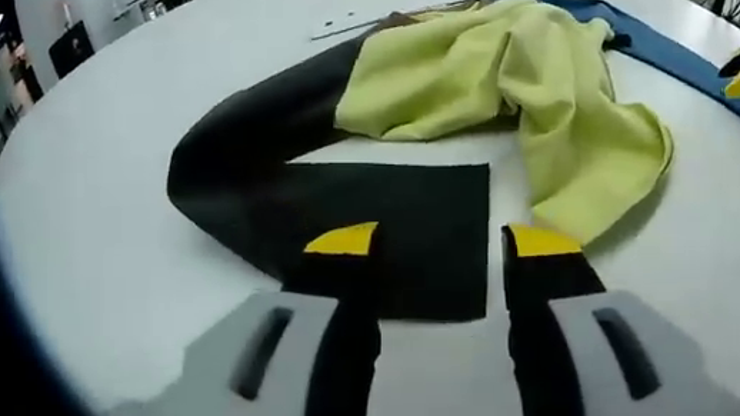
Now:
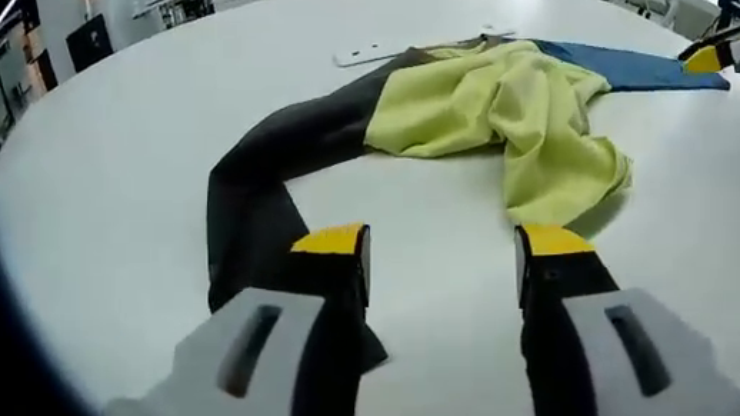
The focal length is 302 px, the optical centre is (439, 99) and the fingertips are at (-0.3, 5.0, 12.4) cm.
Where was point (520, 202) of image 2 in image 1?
[553, 190]
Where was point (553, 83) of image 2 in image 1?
[573, 37]
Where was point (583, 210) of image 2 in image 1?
[637, 200]
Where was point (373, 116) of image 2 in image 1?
[345, 92]
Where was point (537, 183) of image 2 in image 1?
[570, 166]
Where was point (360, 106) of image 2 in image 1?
[328, 81]
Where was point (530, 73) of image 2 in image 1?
[543, 25]
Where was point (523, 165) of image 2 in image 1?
[554, 142]
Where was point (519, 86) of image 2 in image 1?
[531, 41]
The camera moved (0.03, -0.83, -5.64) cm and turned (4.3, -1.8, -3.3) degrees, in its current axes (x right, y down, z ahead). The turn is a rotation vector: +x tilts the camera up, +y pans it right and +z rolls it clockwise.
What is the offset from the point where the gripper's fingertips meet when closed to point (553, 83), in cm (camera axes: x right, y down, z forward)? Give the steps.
Match in image 1: (573, 37)
Lens distortion: too large to triangulate
Depth by eye ≈ 23.6 cm
Right of the camera ≈ 9.4 cm
Down from the camera ≈ -1.3 cm
Offset = (right, down, depth) − fingertips = (9.4, -1.3, 23.6) − (-0.3, 5.0, 12.4) = (9.7, -6.3, 11.2) cm
Is that point where the fingertips would close? no
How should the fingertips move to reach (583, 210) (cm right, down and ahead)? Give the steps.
Match in image 1: (637, 200)
Lens distortion: too large to triangulate
Depth by eye ≈ 17.3 cm
Right of the camera ≈ 9.5 cm
Down from the camera ≈ 7.3 cm
Offset = (right, down, depth) − fingertips = (9.5, 7.3, 17.3) − (-0.3, 5.0, 12.4) = (9.8, 2.3, 4.9) cm
Is that point where the fingertips would close? no
